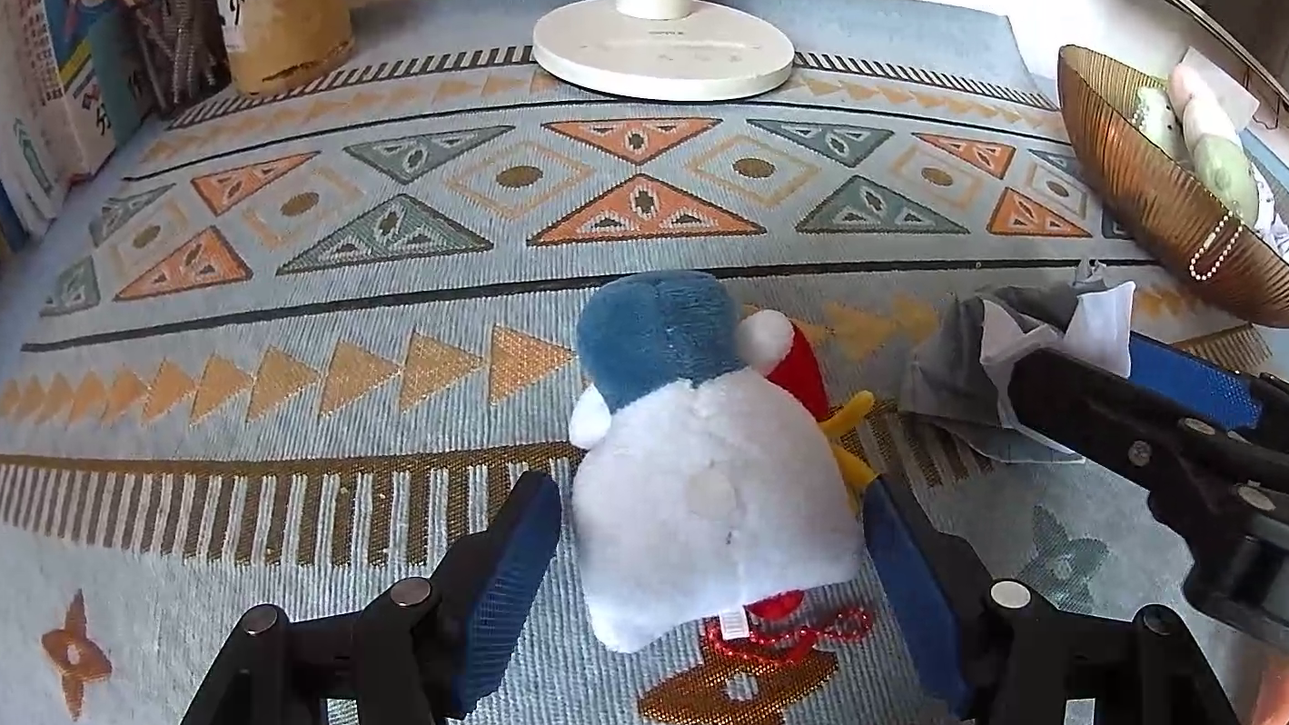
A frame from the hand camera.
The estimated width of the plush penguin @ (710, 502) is 0.05 m.
